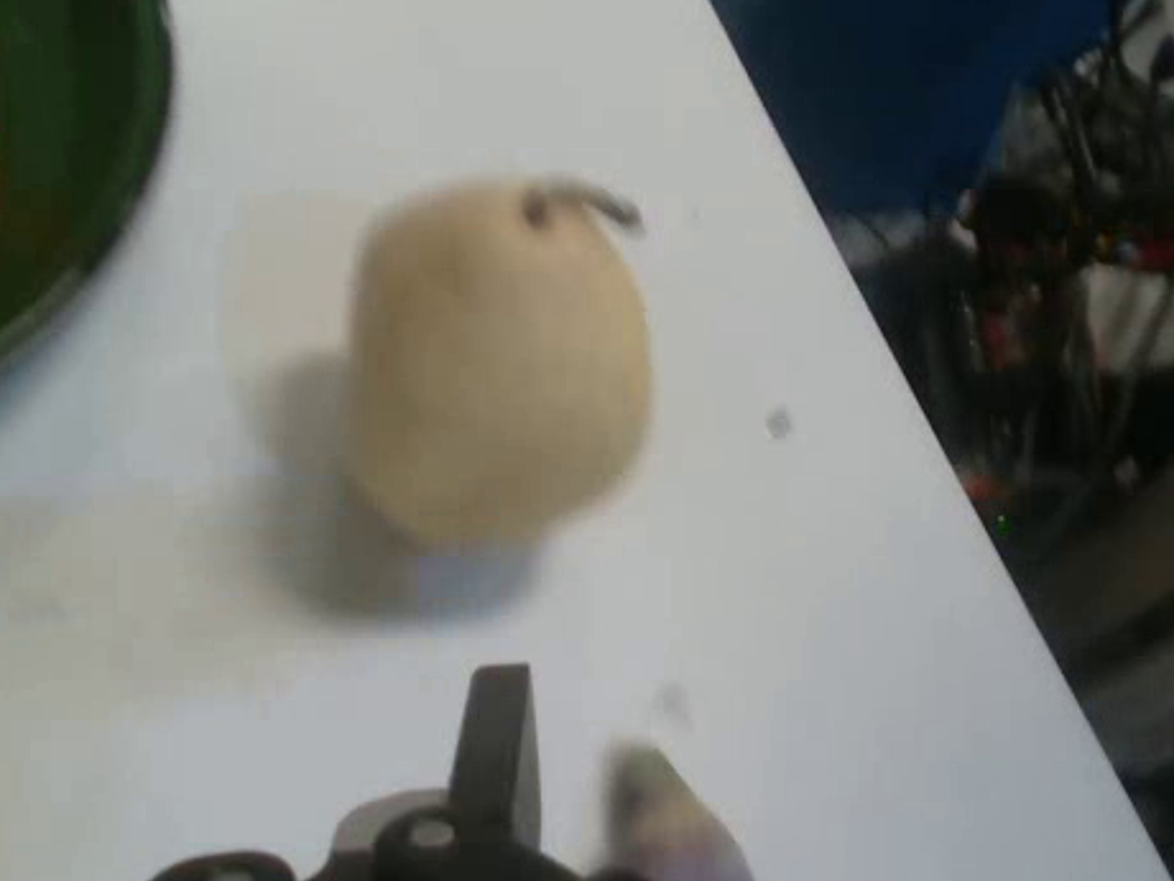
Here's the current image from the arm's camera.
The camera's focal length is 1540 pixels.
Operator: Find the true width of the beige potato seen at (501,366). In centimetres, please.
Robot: Approx. 6.3 centimetres
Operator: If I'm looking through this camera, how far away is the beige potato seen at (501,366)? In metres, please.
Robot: Approx. 0.301 metres
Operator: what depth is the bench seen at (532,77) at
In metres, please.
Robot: Approx. 0.441 metres
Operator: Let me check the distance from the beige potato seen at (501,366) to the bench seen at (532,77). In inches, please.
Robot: Approx. 6.5 inches
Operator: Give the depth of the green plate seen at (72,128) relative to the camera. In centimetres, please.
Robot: Approx. 36.5 centimetres
